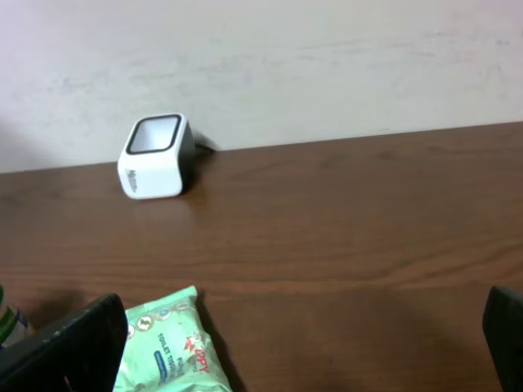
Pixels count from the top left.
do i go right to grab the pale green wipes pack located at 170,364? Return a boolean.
false
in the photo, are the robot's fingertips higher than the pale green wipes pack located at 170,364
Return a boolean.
True.
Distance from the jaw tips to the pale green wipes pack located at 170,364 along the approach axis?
Close to 99 millimetres.
